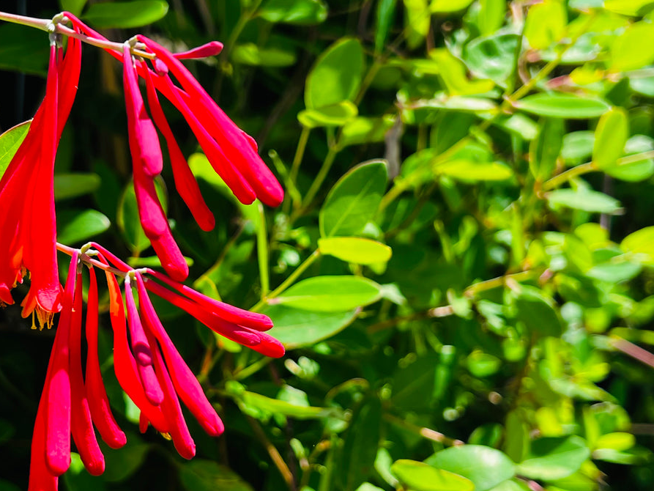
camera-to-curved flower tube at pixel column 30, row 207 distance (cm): 17.7
